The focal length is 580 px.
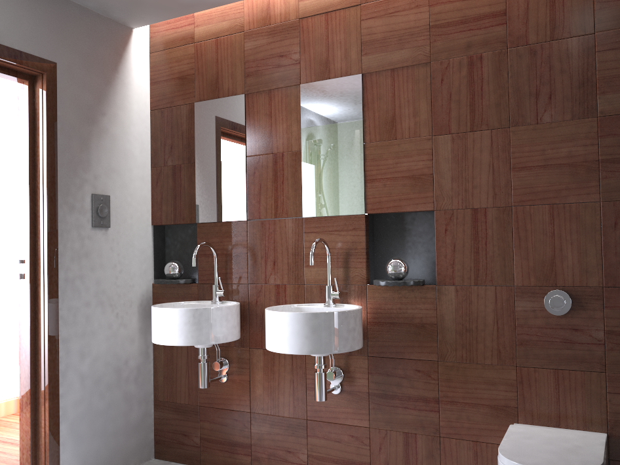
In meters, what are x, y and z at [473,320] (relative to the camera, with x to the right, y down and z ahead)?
(0.67, 0.36, 2.38)

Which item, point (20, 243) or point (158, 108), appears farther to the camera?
point (158, 108)

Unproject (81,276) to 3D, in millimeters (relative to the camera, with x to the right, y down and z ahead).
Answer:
(-1086, 207, 2764)

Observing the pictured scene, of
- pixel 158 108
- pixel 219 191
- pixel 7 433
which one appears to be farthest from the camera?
pixel 7 433

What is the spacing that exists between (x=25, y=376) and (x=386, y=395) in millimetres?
1611

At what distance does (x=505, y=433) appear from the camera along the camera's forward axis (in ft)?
7.58

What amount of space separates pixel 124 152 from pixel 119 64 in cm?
46

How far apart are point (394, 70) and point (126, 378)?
2.02 metres

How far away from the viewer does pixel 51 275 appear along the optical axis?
8.58ft

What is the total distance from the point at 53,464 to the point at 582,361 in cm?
228

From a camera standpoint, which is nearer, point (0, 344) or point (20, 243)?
point (20, 243)

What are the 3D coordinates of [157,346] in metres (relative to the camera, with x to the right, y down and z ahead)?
(-0.83, 0.62, 3.15)

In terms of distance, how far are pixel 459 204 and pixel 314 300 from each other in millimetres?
799

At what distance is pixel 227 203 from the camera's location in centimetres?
296

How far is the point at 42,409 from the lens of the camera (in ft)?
8.49

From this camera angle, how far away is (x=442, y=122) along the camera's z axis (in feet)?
8.07

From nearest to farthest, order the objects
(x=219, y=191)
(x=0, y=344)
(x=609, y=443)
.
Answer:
(x=609, y=443) → (x=219, y=191) → (x=0, y=344)

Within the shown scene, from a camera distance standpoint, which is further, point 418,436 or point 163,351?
point 163,351

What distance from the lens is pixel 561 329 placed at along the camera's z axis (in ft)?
7.29

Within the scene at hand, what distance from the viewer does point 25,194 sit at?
263 cm

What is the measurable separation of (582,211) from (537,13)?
2.62 feet

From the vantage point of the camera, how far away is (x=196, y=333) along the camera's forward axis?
257 cm

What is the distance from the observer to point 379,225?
270 cm
